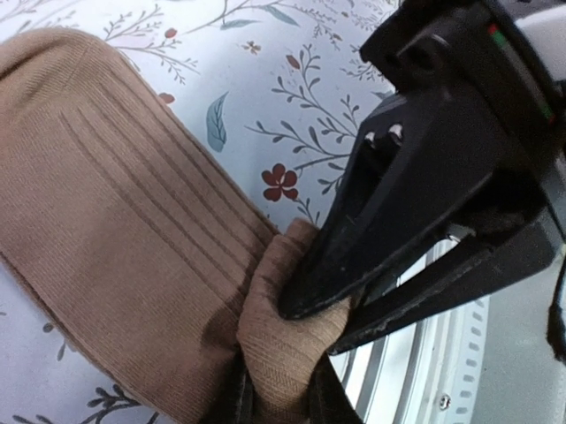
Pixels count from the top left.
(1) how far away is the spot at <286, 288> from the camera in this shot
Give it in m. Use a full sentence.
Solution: Seen from the camera, the spot at <286, 288> lies at a depth of 0.090 m.
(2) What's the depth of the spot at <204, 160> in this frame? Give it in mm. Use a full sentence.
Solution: The spot at <204, 160> has a depth from the camera of 110 mm.
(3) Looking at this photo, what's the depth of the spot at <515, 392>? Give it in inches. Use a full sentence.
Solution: The spot at <515, 392> is at a depth of 7.2 in.
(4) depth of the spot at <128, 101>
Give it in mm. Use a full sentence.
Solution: The spot at <128, 101> is at a depth of 99 mm.
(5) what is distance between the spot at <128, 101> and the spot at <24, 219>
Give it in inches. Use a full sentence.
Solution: The straight-line distance between the spot at <128, 101> and the spot at <24, 219> is 2.2 in.
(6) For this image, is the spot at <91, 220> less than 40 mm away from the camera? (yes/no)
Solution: no
